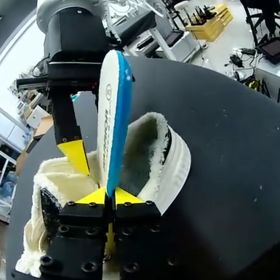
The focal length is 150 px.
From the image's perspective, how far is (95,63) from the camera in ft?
0.471

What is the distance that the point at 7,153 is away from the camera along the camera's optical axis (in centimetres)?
266.8

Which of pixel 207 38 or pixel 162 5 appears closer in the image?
pixel 162 5

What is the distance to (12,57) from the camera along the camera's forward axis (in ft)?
9.329

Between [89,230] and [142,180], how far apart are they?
7.1cm

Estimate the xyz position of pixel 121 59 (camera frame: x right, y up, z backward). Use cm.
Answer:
(-0.9, 4.5, -7.7)

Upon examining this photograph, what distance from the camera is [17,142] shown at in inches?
119.23

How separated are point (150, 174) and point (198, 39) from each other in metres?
2.187

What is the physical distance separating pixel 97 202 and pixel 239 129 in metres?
0.150

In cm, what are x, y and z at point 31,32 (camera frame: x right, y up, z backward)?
(-292.3, 309.1, -271.1)

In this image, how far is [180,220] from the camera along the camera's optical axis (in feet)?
0.414

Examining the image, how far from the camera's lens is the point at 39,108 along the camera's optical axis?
315.0 centimetres

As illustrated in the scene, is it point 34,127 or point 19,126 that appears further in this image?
point 19,126

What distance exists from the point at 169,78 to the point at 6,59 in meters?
5.172

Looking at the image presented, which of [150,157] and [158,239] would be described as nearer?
[158,239]

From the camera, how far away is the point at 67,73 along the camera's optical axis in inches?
4.87

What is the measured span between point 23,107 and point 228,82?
16.066 feet

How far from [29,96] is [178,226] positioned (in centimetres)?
515.5

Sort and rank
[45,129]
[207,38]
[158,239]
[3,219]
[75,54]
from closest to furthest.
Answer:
[158,239], [75,54], [45,129], [207,38], [3,219]

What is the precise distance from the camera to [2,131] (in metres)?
2.705

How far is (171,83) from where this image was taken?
0.247 metres

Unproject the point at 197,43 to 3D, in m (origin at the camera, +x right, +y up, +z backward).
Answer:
(0.733, 1.101, -1.462)

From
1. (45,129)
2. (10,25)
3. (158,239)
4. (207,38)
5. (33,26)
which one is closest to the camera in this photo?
(158,239)
